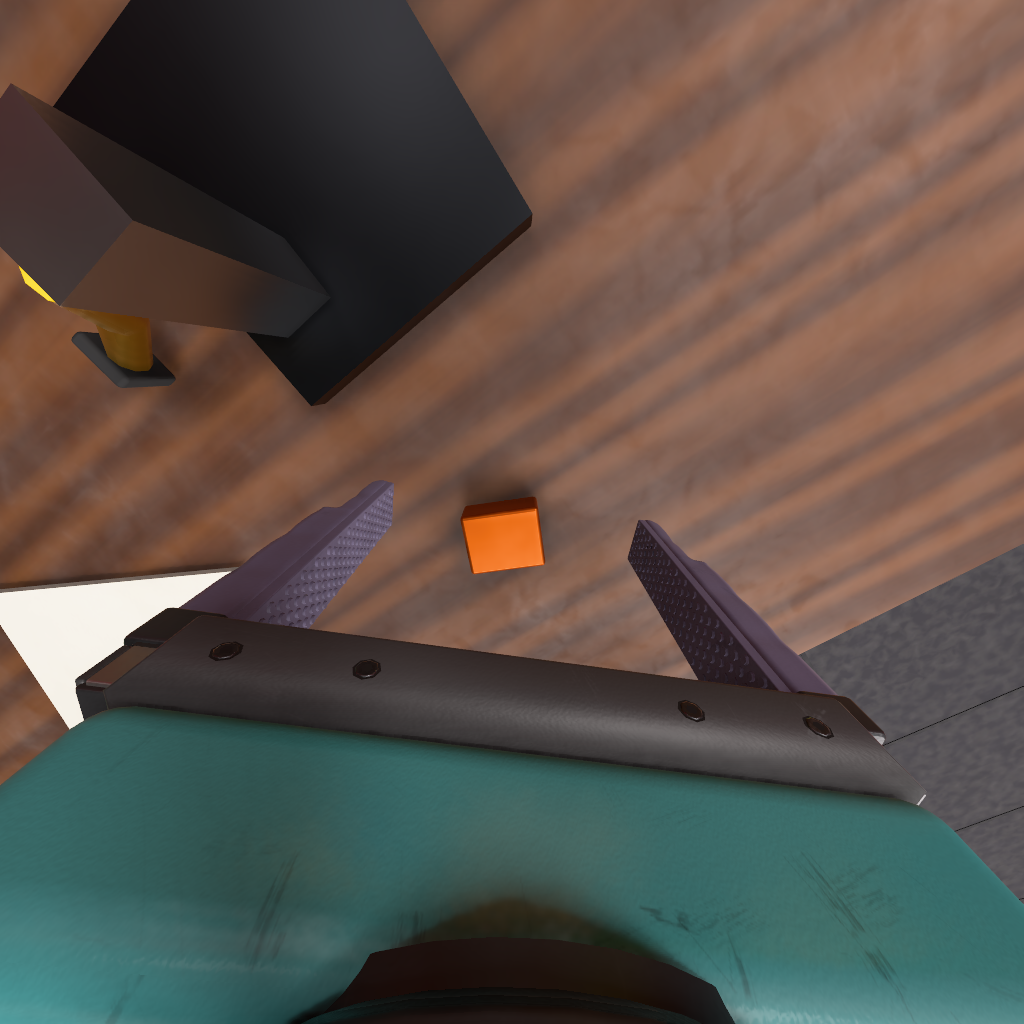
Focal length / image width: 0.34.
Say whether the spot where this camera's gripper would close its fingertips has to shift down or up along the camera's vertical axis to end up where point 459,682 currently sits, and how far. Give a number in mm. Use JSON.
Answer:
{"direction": "down", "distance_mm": 25}

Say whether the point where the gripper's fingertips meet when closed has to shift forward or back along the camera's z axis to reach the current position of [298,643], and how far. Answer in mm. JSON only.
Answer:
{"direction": "back", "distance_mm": 137}

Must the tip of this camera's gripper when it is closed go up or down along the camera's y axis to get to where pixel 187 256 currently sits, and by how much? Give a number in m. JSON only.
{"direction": "up", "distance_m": 0.101}

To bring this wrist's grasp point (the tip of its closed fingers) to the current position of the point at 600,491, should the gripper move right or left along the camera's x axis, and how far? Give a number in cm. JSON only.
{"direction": "right", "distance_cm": 7.1}

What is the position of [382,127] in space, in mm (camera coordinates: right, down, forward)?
(-73, -218, 220)

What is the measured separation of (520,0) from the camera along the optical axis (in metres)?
0.218

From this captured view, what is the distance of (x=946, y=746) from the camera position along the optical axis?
1557 millimetres

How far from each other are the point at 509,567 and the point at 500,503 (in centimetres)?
5.1

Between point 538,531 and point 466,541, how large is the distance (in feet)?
0.183

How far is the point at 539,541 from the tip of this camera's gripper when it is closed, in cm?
9.5

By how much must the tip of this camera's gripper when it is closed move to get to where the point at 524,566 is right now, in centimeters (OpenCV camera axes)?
(0.9, 3.8, 9.9)

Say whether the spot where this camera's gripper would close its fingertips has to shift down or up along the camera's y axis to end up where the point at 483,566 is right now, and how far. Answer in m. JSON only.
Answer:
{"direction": "down", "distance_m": 0.038}

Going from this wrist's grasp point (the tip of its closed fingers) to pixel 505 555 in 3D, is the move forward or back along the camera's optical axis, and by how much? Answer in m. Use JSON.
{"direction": "forward", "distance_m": 0.095}

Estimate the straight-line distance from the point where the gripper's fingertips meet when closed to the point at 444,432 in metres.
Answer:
0.126

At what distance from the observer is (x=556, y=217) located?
0.829 feet

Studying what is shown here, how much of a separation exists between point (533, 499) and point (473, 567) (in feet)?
0.235

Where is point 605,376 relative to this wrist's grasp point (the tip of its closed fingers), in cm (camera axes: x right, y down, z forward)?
(6.7, -10.5, 7.8)

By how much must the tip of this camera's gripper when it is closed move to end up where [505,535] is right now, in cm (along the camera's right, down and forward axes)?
(-0.6, 1.3, 8.9)

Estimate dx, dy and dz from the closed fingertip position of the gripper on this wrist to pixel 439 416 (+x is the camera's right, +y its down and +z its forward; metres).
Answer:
(-0.057, -0.078, 0.089)

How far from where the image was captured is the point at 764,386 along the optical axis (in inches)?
11.31
